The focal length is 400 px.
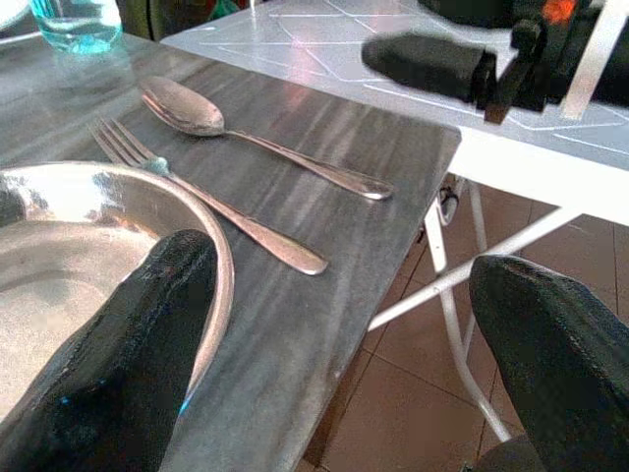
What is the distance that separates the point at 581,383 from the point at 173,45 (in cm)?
46.7

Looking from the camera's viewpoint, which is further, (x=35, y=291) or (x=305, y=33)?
(x=305, y=33)

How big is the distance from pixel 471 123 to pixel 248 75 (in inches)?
8.01

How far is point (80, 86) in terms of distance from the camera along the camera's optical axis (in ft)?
1.070

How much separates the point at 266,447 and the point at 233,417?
1.7 cm

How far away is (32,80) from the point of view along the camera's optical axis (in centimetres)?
32.6

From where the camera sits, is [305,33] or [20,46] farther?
[305,33]

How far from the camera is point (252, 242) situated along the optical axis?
0.682ft

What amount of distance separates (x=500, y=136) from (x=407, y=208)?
13.3 cm

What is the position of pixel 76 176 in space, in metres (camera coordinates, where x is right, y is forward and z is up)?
(-0.118, 0.190, 0.028)

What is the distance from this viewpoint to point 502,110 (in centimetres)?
17.6

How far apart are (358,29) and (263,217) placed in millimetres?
371

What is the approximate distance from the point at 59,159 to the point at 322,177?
16.5 cm

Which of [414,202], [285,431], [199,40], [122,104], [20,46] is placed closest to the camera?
[285,431]

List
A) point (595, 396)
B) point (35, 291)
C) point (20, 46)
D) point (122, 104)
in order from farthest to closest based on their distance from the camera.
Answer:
point (20, 46) → point (122, 104) → point (35, 291) → point (595, 396)

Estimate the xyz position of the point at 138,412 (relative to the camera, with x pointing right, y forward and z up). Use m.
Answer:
(-0.029, 0.062, -0.028)

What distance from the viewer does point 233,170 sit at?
0.254 m

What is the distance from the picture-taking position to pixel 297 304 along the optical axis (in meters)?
0.184

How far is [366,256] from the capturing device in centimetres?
21.0

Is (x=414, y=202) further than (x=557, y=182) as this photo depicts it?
No

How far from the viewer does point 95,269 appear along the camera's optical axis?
18.0 centimetres

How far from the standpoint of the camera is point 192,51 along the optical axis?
411 millimetres

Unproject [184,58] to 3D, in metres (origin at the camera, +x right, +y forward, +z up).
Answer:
(-0.132, 0.385, 0.172)
